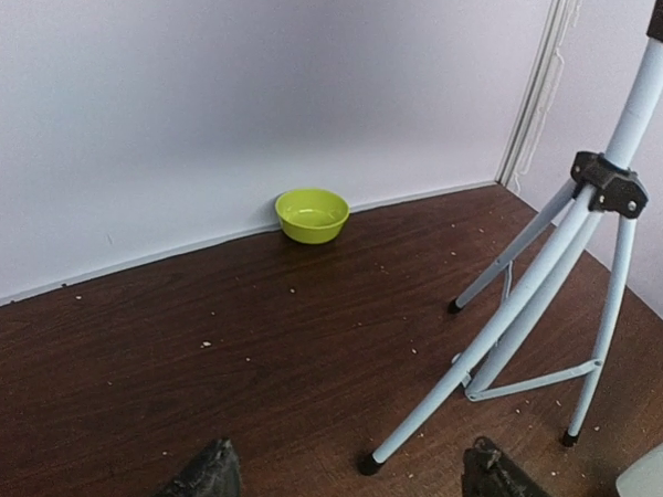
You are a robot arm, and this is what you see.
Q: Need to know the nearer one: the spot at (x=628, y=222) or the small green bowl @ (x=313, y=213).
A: the spot at (x=628, y=222)
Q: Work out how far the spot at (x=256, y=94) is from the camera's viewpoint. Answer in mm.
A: 483 mm
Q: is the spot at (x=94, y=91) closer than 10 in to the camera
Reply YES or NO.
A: NO
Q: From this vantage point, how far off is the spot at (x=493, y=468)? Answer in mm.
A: 70 mm
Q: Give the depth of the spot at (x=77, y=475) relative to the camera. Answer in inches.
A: 10.4 in
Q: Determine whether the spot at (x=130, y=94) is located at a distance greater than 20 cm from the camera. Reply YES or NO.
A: YES
